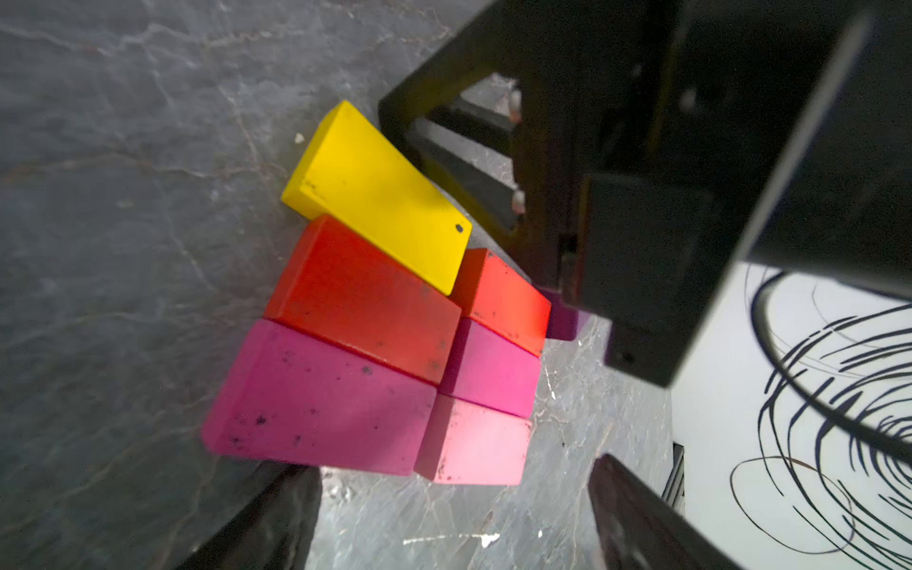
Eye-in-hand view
> What's the approach-axis offset to the red blocks at (360,305) from the fingertips?
a. 0.7 inches b. 0.3 inches
a.
> Estimate the camera's range to the pink block at (474,443).
a. 5.1 inches b. 15.5 inches c. 8.9 inches
a.
> I'm aiming for the yellow block at (375,193): left or right from here?
a. left b. right
a.
> Determine whether the gripper is lined up with the red blocks at (360,305) to a tolerance of 0.8 inches.
a. No b. Yes
a.
> In the approach direction, what's the distance between the fingertips and the yellow block at (375,193)?
a. 1.4 inches b. 1.0 inches
a.
> Along the tool's up/down axis, how far is the magenta blocks at (320,405) from the gripper's pointing line?
a. up: 1.0 inches b. down: 1.0 inches
a.
> If the gripper were to line up with the magenta blocks at (320,405), would it shift left or right?
a. right b. left
b.
